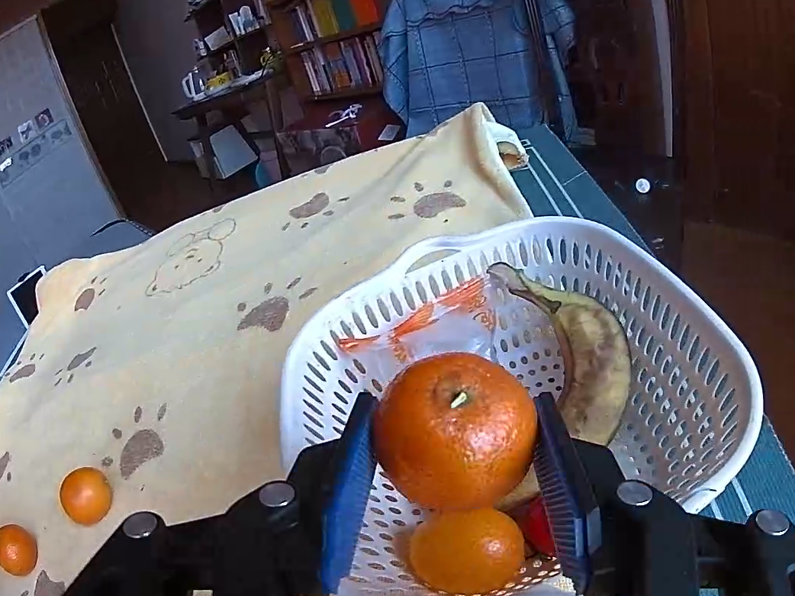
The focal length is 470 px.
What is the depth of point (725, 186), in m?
1.33
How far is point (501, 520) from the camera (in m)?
0.16
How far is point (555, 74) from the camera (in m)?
1.11
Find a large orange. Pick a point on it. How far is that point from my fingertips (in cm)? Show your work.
Where the fingertips would meet: at (454, 419), depth ≈ 12.9 cm
Large orange: at (454, 427), depth ≈ 9.8 cm
Ahead = object depth - fingertip depth = 9.8 - 12.9 = -3.1 cm
Right of the fingertips ≈ 0.0 cm
Down from the fingertips ≈ -0.7 cm
Total distance = sqrt(ahead^2 + right^2 + down^2) = sqrt((-3.1)^2 + 0.0^2 + (-0.7)^2) = 3.2 cm
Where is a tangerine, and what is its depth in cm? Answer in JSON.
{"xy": [471, 551], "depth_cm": 15.1}
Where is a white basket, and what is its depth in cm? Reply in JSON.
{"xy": [687, 434], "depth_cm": 16.8}
